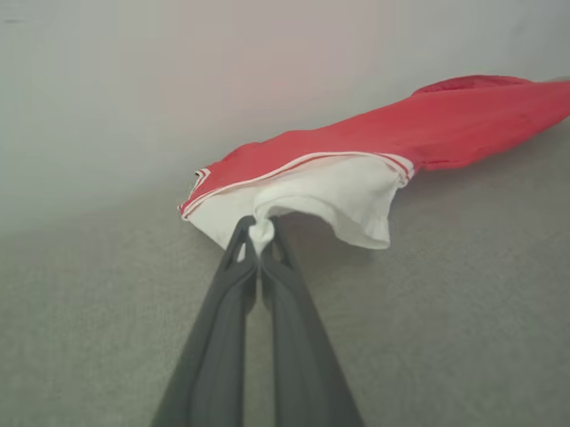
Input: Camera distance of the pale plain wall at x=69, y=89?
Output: 0.361 m
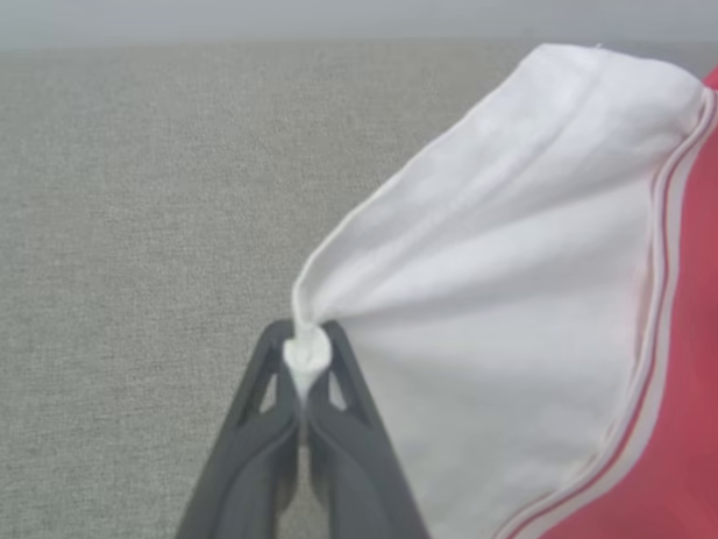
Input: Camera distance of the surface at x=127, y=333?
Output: 0.260 m
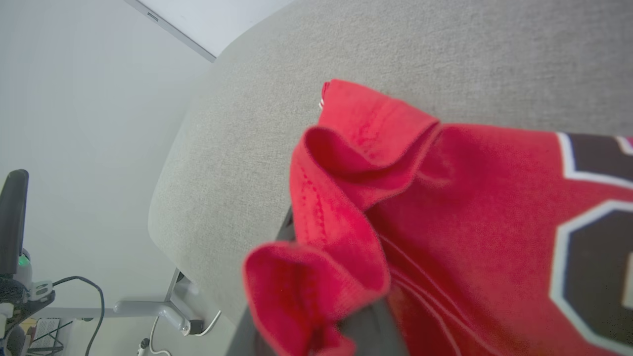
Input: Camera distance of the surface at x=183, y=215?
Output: 0.382 m
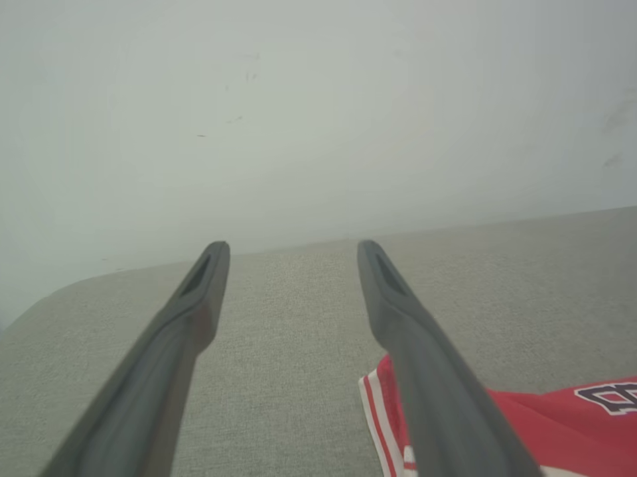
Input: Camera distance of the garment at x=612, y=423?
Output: 0.205 m
